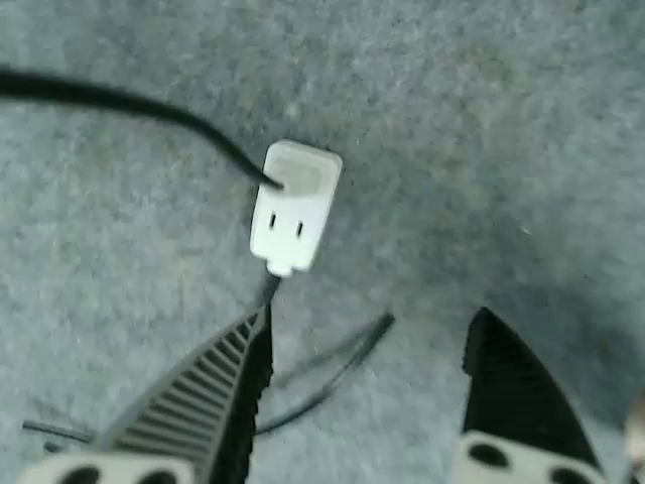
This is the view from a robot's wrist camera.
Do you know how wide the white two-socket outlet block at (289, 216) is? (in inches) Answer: Approx. 1.2 inches.
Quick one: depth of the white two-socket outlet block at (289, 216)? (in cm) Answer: Approx. 19.2 centimeters.
